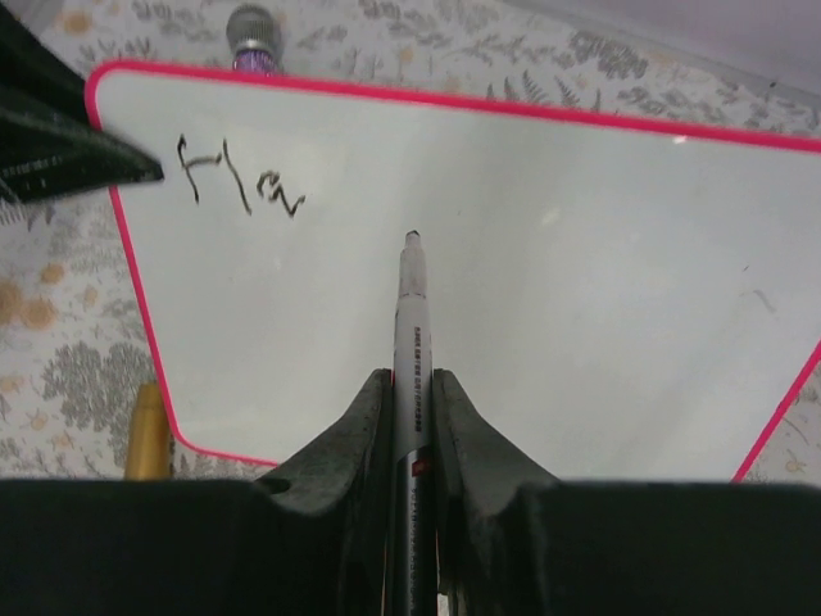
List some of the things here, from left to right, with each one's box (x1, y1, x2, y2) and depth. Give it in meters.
yellow cylindrical object: [124, 382, 171, 480], 0.443 m
purple bottle: [226, 4, 282, 76], 0.513 m

